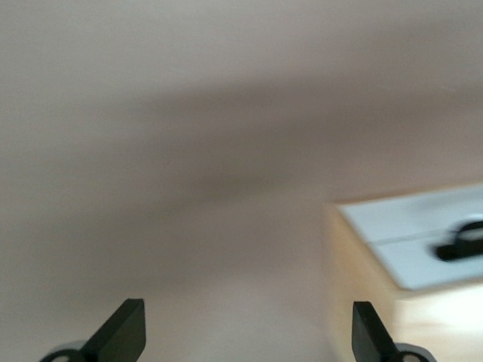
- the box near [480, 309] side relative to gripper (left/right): Right.
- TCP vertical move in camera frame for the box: Down.
